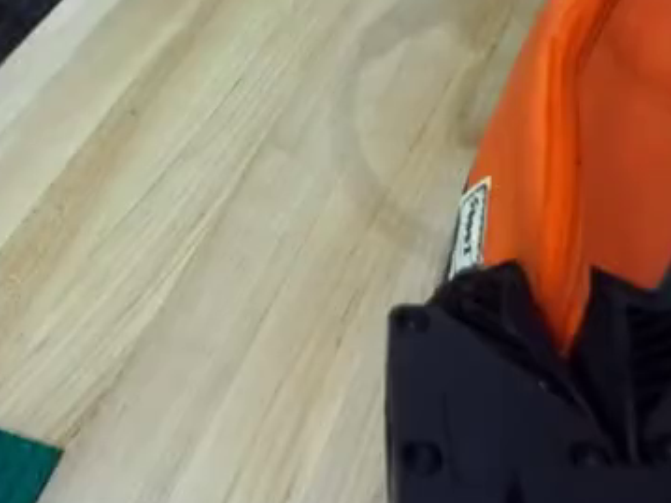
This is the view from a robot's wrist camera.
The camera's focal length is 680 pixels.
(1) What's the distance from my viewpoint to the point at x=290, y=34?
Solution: approx. 376 mm
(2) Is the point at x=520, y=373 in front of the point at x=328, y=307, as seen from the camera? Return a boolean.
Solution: true
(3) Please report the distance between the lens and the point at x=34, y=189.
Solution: approx. 344 mm
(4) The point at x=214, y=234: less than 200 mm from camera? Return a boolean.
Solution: false
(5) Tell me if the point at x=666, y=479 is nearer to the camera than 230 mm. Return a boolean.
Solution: true
